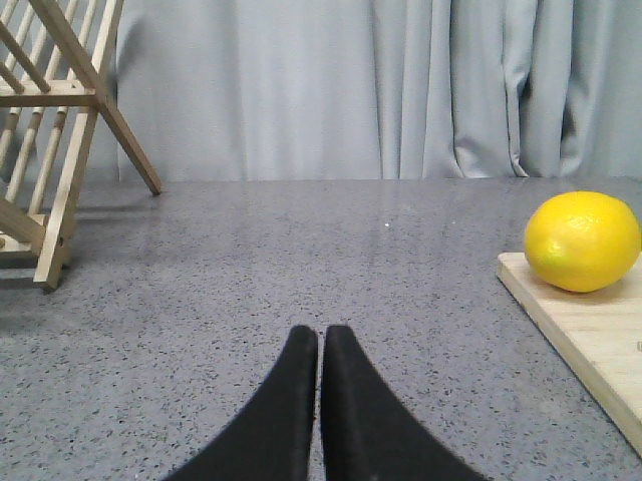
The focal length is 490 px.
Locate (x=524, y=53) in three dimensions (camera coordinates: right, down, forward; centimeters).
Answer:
(25.9, -21.3, 63.8)

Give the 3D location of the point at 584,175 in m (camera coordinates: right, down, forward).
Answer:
(0.375, -0.064, 0.712)

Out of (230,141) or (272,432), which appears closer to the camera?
(272,432)

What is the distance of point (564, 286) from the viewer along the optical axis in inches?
12.55

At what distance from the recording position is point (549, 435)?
237mm

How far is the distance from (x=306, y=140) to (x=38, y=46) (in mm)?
335

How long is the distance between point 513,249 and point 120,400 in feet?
1.14

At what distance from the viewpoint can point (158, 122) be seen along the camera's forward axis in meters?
0.68

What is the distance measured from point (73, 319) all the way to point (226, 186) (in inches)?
13.97

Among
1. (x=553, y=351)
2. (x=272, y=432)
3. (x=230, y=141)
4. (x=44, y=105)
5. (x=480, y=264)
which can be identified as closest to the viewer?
(x=272, y=432)

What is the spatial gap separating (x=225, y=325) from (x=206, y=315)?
2.1 cm

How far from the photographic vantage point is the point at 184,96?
0.67 meters

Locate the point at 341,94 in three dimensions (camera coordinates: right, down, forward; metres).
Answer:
(0.027, -0.172, 0.677)

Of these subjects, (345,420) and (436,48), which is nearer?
(345,420)

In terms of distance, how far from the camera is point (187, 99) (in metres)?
0.67

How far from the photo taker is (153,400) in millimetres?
265

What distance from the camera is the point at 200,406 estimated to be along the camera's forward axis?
260mm

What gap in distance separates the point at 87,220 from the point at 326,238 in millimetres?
270

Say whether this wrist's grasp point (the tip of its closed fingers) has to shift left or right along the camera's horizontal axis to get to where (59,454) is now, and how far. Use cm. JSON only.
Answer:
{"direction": "left", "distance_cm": 12.1}

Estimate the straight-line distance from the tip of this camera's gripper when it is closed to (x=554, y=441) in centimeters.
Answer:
17.5

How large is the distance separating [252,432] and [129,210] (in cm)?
55.5

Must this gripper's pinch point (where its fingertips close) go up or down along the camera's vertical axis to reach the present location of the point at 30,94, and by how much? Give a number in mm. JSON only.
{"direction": "up", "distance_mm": 144}

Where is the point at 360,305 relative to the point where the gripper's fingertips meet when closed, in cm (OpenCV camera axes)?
(2.9, 2.9, 24.4)

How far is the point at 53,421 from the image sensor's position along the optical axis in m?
0.25

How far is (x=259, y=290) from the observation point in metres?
0.38

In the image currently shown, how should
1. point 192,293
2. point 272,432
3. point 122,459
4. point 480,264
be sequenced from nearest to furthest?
point 272,432 → point 122,459 → point 192,293 → point 480,264

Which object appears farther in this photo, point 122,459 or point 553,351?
point 553,351
